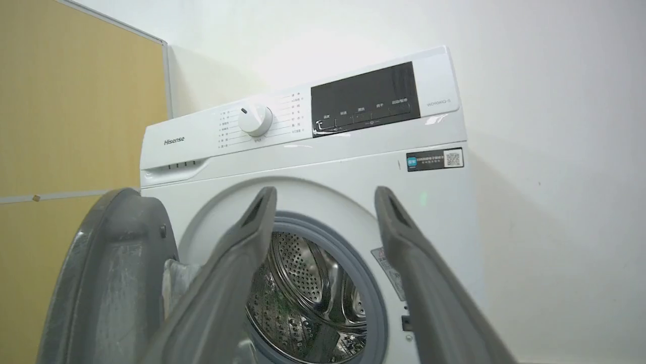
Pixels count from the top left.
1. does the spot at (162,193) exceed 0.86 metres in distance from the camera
no
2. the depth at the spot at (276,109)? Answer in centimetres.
about 38.8 centimetres
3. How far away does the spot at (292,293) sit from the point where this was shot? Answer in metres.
about 0.455 metres
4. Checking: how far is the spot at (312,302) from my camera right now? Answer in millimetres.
about 443 millimetres
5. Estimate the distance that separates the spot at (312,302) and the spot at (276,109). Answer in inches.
about 13.3 inches
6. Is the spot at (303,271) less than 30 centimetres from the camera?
no
